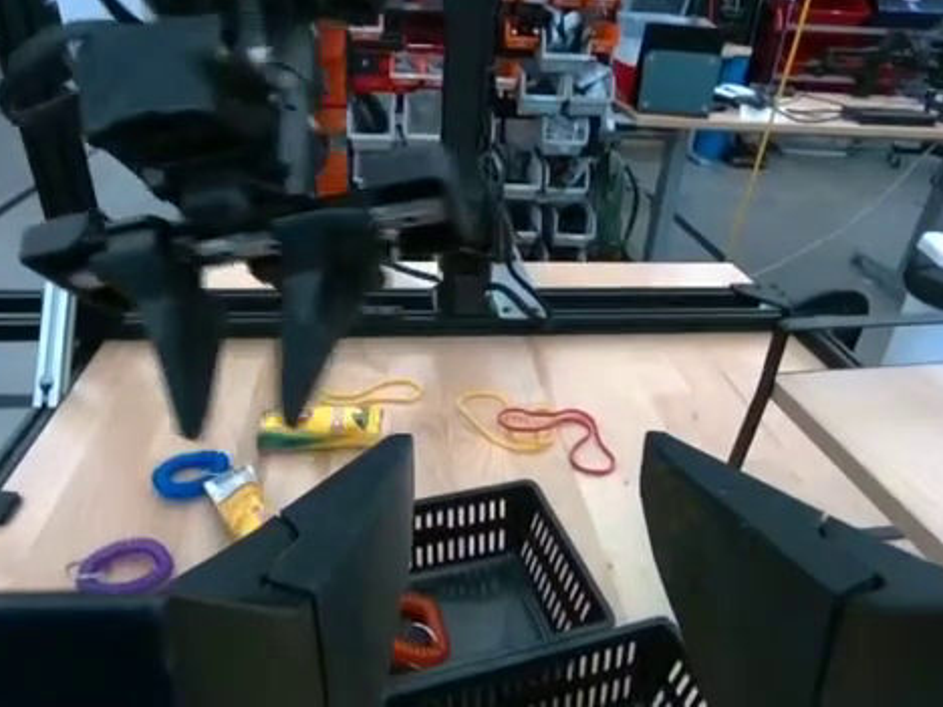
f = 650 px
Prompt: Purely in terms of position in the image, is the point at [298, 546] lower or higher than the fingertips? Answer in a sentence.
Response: In the image, the point at [298, 546] appears lower than the fingertips.

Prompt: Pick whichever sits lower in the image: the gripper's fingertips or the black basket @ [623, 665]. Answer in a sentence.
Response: In the image, the black basket @ [623, 665] appears lower than the gripper's fingertips.

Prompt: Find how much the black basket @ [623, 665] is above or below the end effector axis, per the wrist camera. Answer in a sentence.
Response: In the eye-in-hand camera, the up/down gap between the gripper's aim and the black basket @ [623, 665] is 8.4 inches down.

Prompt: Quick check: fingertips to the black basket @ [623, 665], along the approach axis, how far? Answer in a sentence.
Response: Looking down the gripper's axis, the fingertips are behind the black basket @ [623, 665] by 6.2 inches.

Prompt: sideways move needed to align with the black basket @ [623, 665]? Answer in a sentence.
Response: The left-right offset of the black basket @ [623, 665] with respect to the end effector is 2.8 inches right.

